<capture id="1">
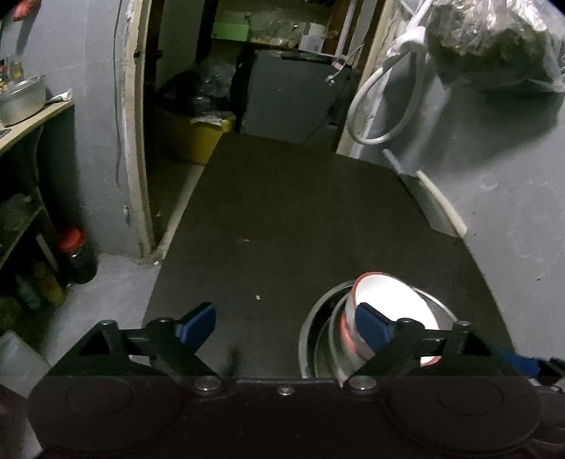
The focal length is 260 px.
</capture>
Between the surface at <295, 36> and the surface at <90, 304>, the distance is 207.3 cm.
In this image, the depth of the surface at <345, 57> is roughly 104.5 cm.
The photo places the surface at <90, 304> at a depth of 90.9 cm.
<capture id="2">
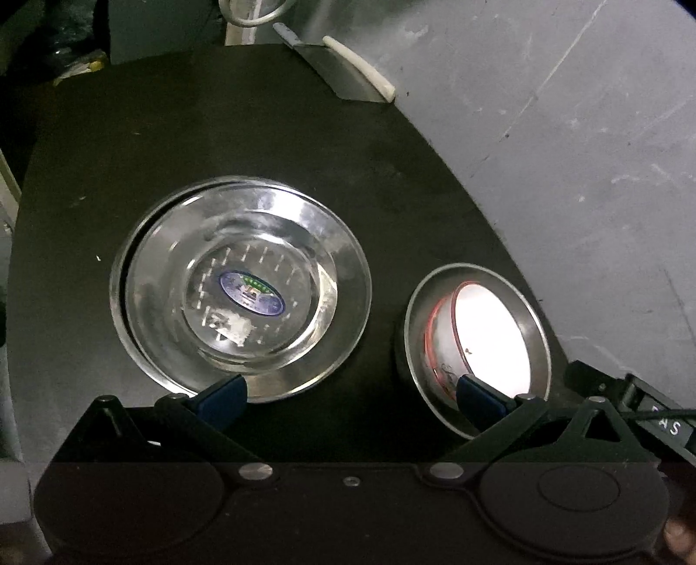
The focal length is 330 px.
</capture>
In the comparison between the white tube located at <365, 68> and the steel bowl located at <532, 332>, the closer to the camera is the steel bowl.
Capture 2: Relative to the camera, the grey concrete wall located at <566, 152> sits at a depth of 24.3 cm.
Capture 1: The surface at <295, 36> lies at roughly 149.0 cm from the camera.
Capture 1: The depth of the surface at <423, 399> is 4.7 cm.
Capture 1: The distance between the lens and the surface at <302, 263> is 30.7 cm.
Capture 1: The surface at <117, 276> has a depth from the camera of 104.8 cm.
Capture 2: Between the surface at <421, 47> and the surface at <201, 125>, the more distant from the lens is the surface at <421, 47>.
